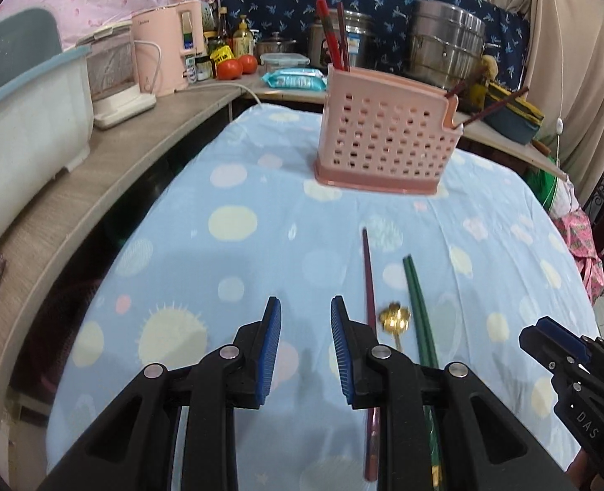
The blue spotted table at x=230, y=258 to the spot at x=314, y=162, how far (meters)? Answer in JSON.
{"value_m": 0.195}
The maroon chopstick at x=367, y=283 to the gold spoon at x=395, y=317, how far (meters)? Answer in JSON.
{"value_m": 0.043}
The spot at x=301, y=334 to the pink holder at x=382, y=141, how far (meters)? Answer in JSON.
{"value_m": 0.227}
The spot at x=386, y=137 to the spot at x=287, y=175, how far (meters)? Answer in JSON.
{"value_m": 0.134}
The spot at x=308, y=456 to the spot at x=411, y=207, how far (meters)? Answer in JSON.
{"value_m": 0.294}
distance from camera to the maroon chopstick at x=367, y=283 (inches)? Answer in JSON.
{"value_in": 8.9}
